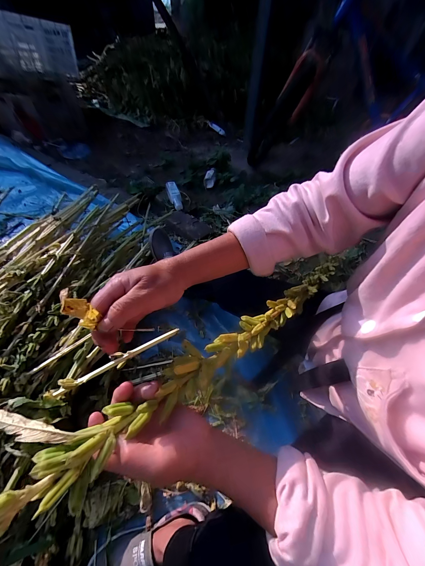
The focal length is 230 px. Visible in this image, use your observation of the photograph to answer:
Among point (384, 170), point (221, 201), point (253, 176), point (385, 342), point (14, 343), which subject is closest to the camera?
point (384, 170)

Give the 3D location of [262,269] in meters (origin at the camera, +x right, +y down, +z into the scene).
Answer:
(0.064, -0.017, 0.297)

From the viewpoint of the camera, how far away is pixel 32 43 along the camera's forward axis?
1.625 m

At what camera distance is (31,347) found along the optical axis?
1.683ft

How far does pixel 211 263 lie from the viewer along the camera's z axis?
0.845ft

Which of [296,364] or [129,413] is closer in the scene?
[129,413]

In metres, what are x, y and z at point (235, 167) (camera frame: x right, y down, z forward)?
(0.156, -0.771, 1.539)

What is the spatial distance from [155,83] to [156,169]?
1164 millimetres

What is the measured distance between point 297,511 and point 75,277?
719 mm

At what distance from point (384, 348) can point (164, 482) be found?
235 mm

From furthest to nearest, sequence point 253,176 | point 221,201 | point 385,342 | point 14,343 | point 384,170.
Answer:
point 253,176
point 221,201
point 14,343
point 385,342
point 384,170

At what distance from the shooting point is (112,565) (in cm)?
41.8

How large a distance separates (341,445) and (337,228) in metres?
0.272

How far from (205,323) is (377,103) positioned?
1.535 m

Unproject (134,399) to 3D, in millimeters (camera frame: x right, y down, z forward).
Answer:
(-75, 112, 221)

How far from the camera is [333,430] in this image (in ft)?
1.083

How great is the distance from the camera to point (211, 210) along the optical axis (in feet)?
4.083

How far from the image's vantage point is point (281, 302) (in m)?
0.397

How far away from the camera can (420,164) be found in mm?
177

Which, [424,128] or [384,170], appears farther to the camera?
[384,170]

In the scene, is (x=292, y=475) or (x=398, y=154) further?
(x=292, y=475)

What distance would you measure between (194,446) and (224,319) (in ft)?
1.807

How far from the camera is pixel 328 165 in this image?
1606mm
